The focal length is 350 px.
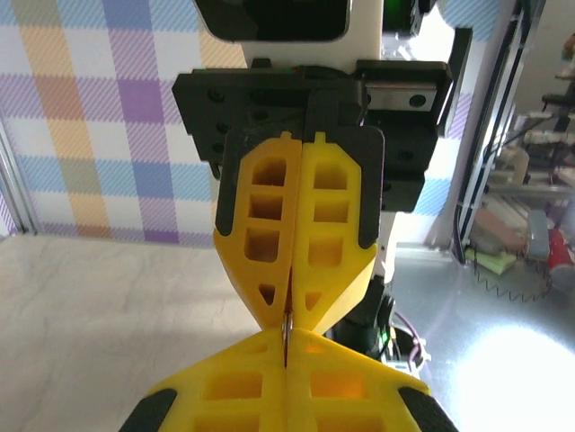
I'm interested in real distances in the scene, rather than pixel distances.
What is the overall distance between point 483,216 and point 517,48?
0.432 metres

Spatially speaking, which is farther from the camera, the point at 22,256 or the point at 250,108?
the point at 22,256

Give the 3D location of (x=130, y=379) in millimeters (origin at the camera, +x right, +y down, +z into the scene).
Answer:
(-214, 228, 492)

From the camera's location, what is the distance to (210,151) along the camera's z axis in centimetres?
15.3

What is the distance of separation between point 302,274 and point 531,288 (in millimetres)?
758

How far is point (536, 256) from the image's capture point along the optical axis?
2.458 feet

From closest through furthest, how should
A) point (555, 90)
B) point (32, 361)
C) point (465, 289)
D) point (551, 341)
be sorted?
point (32, 361) → point (551, 341) → point (465, 289) → point (555, 90)

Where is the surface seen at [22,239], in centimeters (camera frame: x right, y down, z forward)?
(-58.9, 5.1, 79.3)

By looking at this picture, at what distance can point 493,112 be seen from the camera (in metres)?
0.641

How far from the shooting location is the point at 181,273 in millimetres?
706

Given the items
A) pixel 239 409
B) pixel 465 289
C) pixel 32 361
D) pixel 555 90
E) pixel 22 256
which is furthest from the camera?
pixel 555 90

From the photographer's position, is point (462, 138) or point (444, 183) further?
point (444, 183)

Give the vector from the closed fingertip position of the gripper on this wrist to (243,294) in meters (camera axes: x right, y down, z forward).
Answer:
(-0.013, -0.011, 0.016)

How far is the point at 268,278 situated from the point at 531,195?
4.113 feet

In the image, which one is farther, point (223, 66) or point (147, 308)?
point (223, 66)

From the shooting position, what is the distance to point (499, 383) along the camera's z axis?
503 millimetres

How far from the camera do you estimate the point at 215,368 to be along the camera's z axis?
7.1cm

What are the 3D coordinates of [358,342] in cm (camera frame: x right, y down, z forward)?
(10.8, 17.6, 49.6)

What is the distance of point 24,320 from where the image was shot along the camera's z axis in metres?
0.579

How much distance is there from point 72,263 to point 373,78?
769 mm

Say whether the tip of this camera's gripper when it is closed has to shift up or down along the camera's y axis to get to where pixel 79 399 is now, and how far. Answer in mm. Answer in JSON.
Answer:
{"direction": "down", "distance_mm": 206}

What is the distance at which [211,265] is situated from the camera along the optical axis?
73.0 centimetres

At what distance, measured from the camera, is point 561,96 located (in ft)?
10.231

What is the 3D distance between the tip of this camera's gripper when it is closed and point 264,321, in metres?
0.012

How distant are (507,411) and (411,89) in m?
0.522

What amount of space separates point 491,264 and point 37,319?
0.863 metres

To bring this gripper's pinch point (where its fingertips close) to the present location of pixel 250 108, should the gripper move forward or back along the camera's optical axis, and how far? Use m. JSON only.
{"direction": "forward", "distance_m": 0.038}
